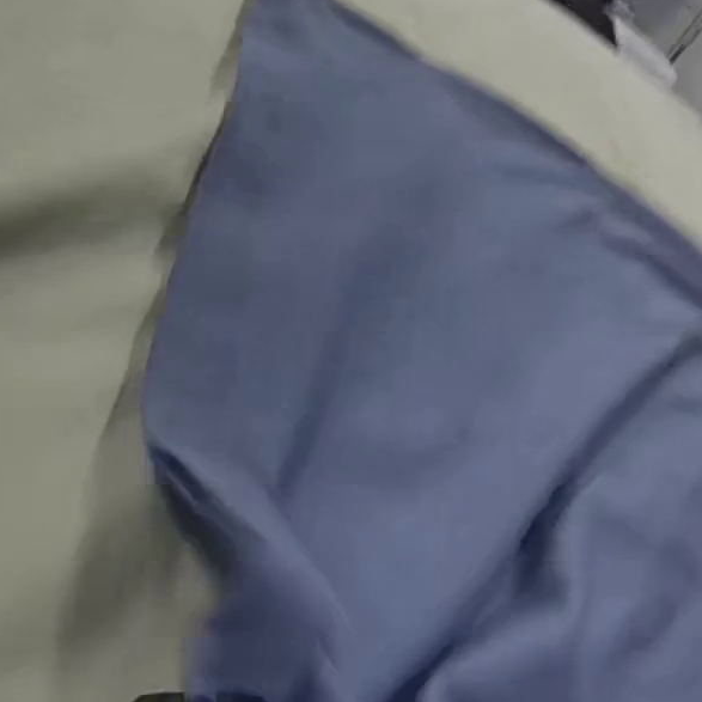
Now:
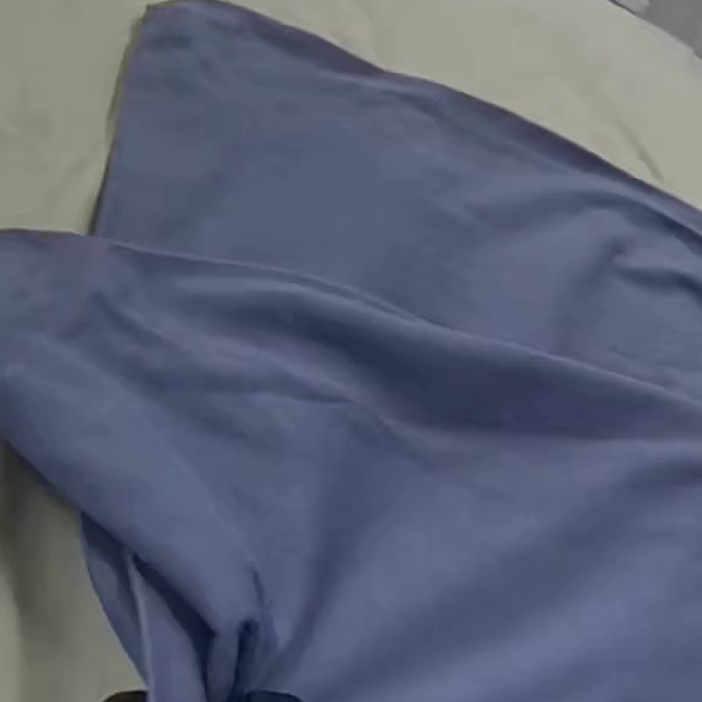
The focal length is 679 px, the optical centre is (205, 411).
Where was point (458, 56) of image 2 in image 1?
[490, 69]
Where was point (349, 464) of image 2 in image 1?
[395, 264]
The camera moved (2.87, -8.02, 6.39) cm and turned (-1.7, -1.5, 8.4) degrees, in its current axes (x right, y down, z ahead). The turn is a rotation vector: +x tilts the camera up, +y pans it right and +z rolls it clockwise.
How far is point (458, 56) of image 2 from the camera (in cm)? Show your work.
Match in image 1: (490, 69)
Lens distortion: too large to triangulate
Estimated depth ≈ 35.7 cm
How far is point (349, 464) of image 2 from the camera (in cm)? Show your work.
Match in image 1: (395, 264)
Lens distortion: too large to triangulate
Estimated depth ≈ 16.1 cm
